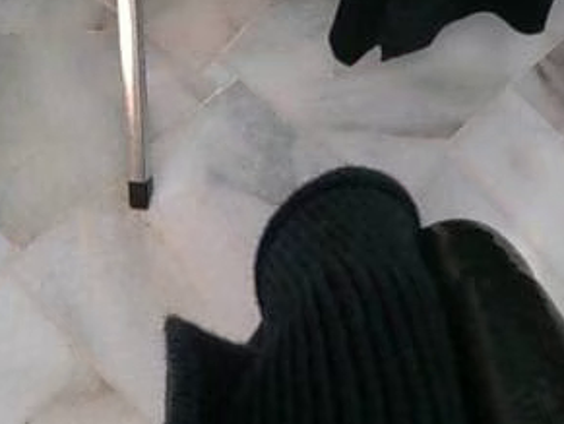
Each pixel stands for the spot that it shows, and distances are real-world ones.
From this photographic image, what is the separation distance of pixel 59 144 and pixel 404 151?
0.391 meters

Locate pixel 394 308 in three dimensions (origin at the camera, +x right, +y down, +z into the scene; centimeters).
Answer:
(1.0, 0.8, 6.6)

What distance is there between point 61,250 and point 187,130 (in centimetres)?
19.5

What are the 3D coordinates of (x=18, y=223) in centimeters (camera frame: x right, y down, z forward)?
(-28.7, 1.3, 85.6)

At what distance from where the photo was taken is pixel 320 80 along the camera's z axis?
0.916 metres

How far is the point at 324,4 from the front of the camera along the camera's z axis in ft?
3.162

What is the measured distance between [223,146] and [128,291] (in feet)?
0.644

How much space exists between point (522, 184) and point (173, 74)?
0.419m

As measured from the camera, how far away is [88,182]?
0.872 metres

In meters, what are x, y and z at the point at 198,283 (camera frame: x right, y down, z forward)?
(-0.086, 0.075, 0.814)

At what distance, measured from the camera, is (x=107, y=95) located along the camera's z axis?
921 mm

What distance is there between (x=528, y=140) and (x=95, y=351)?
1.701 feet

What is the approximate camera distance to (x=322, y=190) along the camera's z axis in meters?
0.082

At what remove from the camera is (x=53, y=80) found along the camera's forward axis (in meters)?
0.935

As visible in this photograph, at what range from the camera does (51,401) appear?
2.508 feet

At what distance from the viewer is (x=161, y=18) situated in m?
0.968

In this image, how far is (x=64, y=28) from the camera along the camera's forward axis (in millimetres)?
969

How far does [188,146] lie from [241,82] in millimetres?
102
